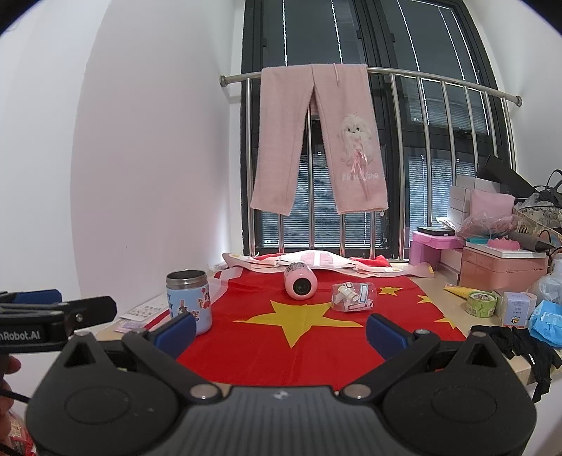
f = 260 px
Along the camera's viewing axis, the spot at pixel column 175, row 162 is 30.0 inches out.
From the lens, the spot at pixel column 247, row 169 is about 43.9 inches away.
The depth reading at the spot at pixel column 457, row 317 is 18.9 inches.
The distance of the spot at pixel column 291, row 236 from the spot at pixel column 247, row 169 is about 14.2 inches.
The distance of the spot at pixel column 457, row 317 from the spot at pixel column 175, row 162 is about 35.8 inches.
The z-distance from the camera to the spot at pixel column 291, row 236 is 46.6 inches.
